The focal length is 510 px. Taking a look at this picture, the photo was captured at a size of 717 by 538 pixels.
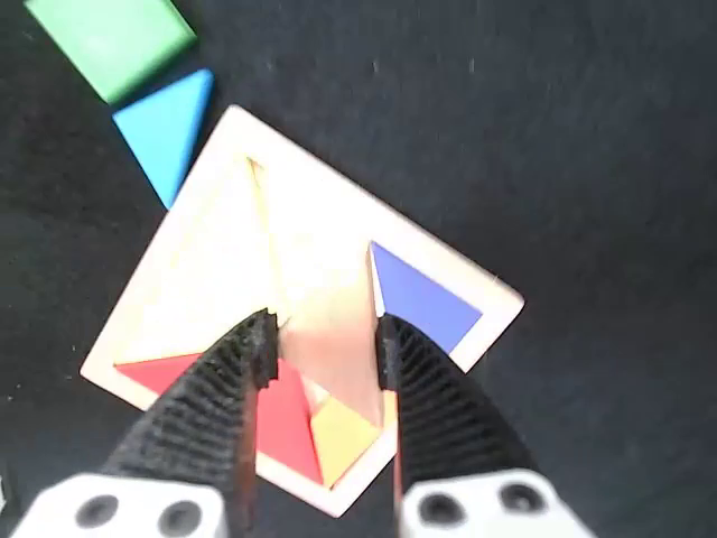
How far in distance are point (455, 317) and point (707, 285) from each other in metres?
0.093

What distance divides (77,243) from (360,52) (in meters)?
0.126

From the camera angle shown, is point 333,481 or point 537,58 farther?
point 333,481

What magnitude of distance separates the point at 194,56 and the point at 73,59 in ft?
0.123

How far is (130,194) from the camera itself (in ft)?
0.612

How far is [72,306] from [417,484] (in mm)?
174

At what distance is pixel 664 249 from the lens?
185mm

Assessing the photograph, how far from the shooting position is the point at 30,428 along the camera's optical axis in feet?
0.732

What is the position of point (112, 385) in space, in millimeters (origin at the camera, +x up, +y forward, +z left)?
(-52, 211, 99)

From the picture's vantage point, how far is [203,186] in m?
0.181

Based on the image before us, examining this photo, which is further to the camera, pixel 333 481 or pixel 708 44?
pixel 333 481

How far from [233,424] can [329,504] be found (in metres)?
0.157

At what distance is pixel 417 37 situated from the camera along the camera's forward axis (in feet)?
0.545

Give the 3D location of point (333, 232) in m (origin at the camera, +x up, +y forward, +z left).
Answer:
(0.010, 0.185, 0.007)

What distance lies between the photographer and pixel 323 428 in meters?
0.213

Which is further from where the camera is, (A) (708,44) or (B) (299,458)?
(B) (299,458)

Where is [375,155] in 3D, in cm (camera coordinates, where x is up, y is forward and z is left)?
(3.7, 17.8, -0.8)

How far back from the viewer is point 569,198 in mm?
181

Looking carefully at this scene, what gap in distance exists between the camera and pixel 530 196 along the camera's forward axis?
18.1 centimetres

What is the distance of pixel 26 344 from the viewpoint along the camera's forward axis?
0.686 feet

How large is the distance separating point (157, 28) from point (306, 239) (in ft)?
0.272
